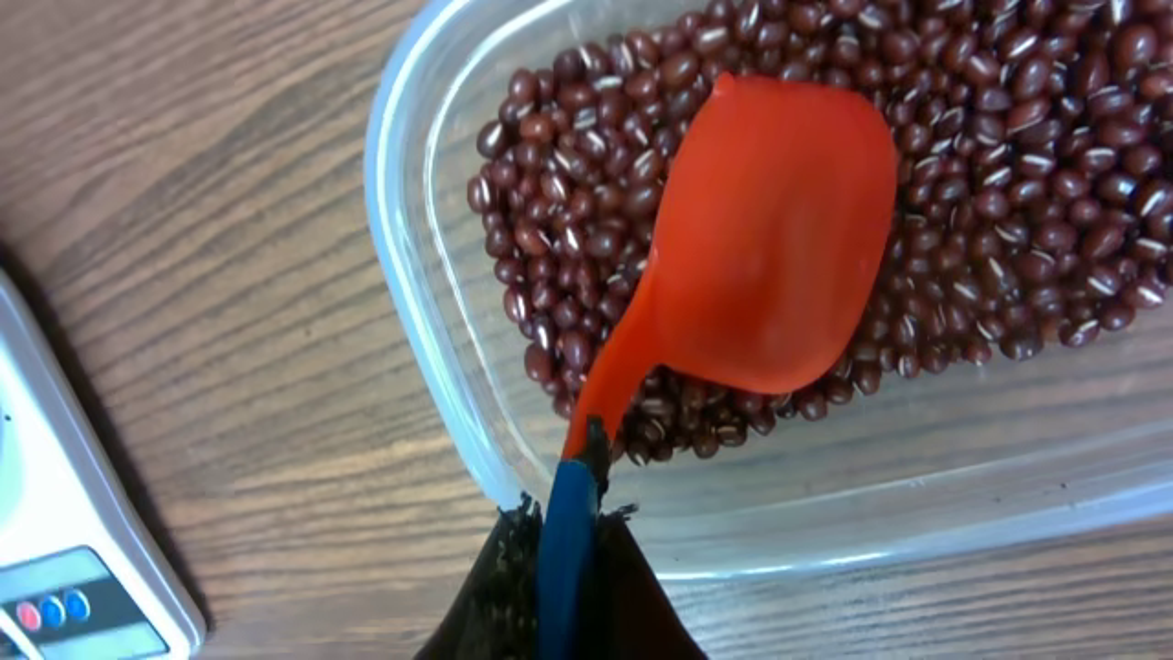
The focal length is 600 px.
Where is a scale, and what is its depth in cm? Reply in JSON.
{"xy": [96, 602], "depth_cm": 22.8}
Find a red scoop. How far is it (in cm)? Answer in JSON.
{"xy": [743, 314], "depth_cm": 11.2}
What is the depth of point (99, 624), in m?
0.232
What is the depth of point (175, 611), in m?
0.229
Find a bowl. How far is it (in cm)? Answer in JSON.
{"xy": [1003, 451], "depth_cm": 16.3}
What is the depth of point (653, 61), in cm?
11.7
